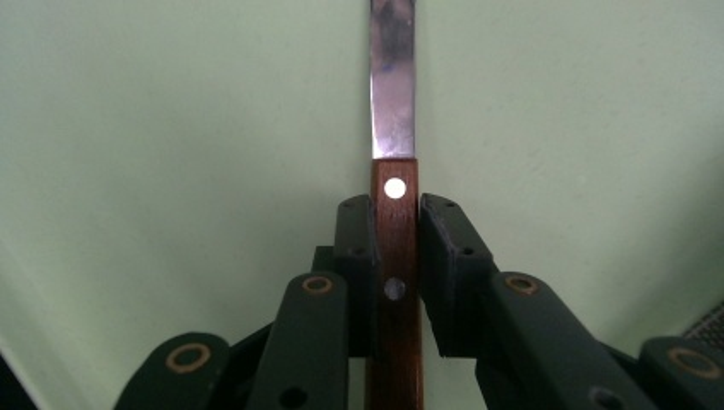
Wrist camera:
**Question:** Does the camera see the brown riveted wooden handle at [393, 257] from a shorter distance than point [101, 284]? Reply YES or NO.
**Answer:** YES

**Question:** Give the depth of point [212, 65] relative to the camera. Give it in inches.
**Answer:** Estimated at 4.8 inches.

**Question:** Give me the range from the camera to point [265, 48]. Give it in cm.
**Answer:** Somewhere near 12.2 centimetres.

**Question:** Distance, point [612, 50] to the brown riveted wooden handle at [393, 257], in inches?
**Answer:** Close to 3.8 inches.

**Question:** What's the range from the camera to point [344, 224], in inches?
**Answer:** It's 3.3 inches away.

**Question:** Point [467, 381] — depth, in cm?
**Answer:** That's 11.3 centimetres.

